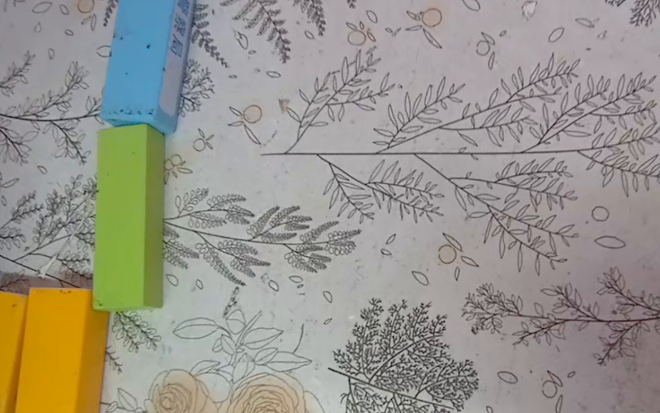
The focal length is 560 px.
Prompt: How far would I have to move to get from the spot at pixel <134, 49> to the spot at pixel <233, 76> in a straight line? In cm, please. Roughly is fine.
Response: 4 cm

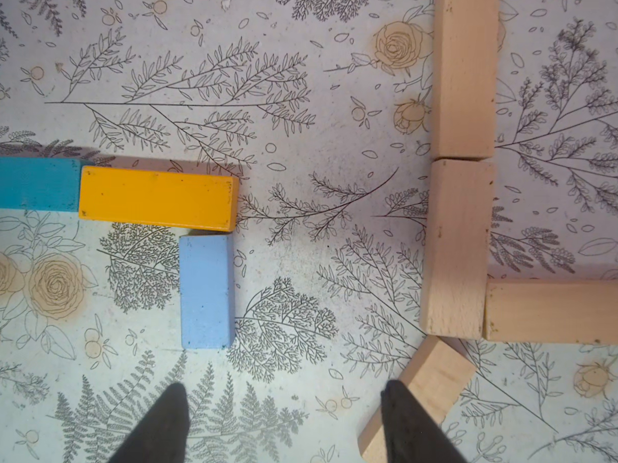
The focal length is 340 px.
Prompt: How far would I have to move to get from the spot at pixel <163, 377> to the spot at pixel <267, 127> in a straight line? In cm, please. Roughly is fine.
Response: 16 cm

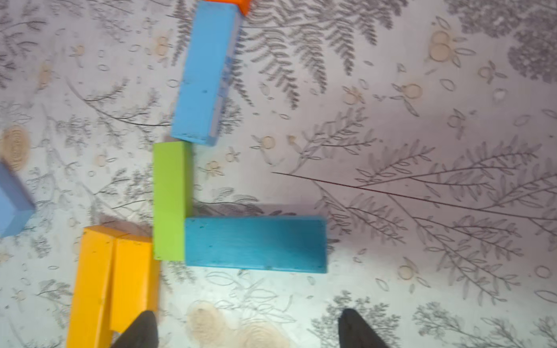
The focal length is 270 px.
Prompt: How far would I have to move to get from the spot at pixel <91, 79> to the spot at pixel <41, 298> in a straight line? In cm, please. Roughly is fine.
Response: 18 cm

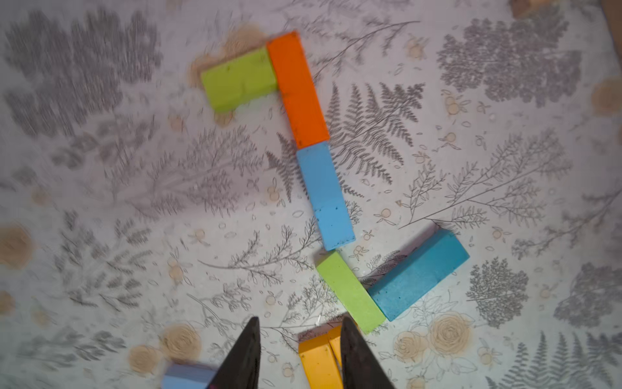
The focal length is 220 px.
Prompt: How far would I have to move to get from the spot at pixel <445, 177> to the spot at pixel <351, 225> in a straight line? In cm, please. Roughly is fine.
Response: 10 cm

